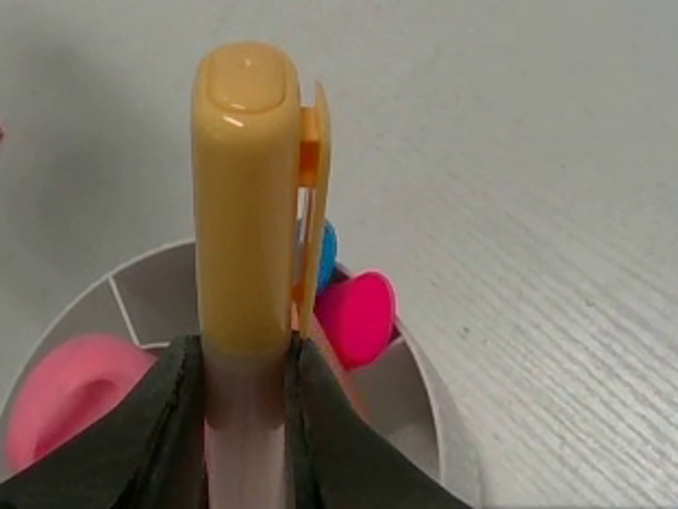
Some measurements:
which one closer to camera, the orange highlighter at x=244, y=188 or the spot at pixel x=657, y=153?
orange highlighter at x=244, y=188
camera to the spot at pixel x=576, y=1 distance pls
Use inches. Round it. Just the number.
15
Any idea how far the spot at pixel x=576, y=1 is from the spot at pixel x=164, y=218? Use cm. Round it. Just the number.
21
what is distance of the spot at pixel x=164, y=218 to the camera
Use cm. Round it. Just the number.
40
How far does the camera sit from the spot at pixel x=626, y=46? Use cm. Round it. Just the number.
36
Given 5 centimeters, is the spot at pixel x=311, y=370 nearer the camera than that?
No.
